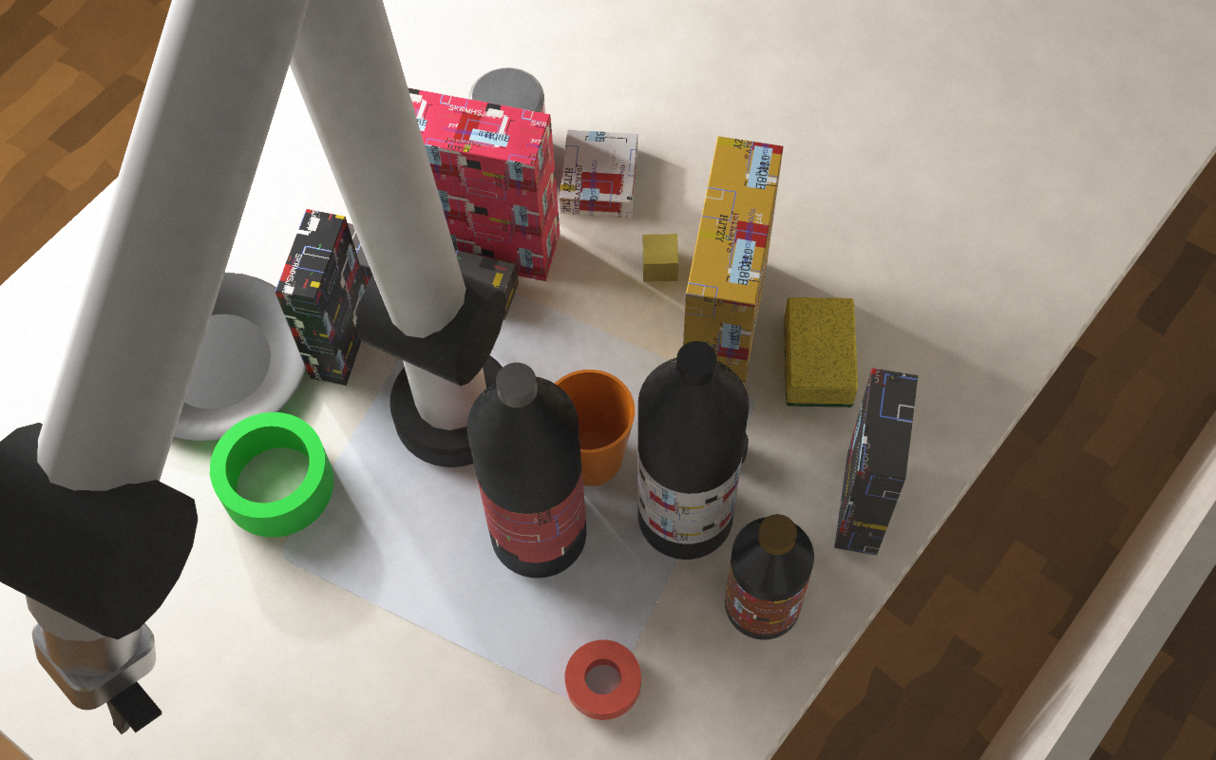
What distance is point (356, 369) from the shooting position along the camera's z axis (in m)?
1.557

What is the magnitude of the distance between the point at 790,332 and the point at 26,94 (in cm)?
178.6

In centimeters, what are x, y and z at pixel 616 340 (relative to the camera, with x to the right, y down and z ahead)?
(0.8, -3.8, 156.6)

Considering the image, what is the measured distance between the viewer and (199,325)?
870mm

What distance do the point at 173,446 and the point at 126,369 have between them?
69.6cm

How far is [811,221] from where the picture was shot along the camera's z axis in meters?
1.624

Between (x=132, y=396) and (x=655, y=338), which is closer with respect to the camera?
(x=132, y=396)

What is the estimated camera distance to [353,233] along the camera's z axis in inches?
62.23

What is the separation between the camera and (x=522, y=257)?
5.138ft

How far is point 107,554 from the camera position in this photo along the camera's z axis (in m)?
0.838

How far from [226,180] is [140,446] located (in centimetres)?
14.9

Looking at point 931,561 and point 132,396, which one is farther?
point 931,561

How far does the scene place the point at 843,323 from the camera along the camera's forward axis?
152.6 centimetres

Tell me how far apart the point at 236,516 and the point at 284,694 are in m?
0.167

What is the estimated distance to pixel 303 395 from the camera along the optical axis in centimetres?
154.5

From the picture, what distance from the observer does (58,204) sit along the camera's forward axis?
268.4 centimetres

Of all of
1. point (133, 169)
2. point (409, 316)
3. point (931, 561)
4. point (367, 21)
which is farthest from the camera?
point (931, 561)

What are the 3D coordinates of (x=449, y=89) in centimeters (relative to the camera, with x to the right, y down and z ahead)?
(-16.7, -30.7, 170.5)

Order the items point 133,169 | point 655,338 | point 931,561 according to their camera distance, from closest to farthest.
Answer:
point 133,169
point 655,338
point 931,561

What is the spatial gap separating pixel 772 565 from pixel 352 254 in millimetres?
487

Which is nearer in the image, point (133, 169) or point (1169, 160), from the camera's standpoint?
point (133, 169)

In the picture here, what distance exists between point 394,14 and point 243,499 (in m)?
0.596

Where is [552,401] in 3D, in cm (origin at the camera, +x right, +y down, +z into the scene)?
(-4.3, 1.6, 124.0)
